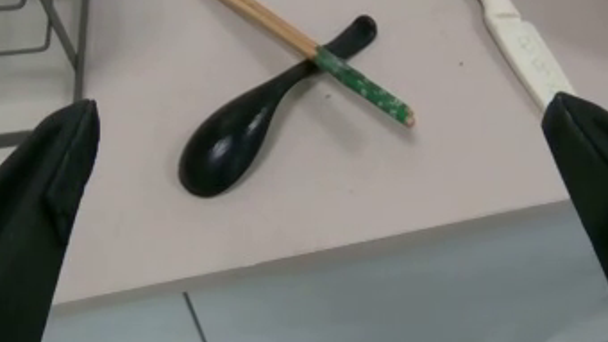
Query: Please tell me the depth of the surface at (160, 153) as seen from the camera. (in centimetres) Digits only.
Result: 32.5
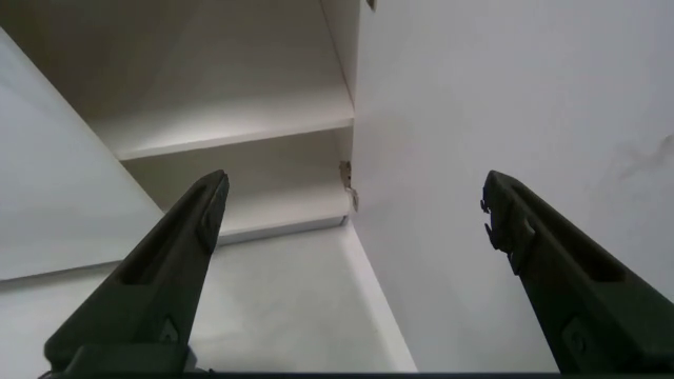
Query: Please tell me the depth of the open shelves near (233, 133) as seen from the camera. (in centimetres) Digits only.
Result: 51.1
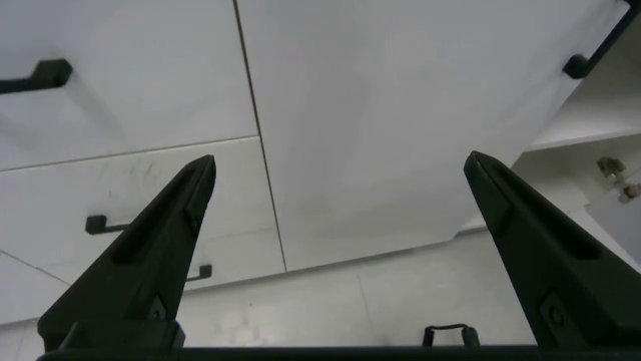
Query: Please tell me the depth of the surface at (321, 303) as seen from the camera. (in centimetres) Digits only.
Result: 75.7
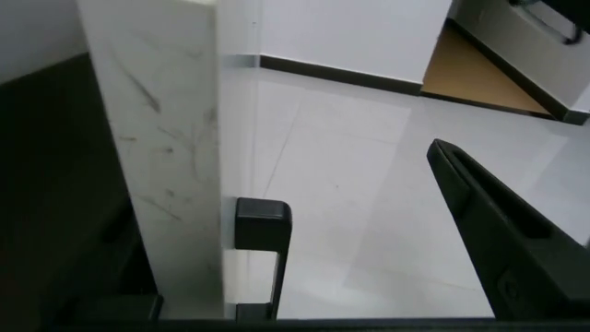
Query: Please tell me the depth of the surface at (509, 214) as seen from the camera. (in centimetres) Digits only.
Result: 8.7
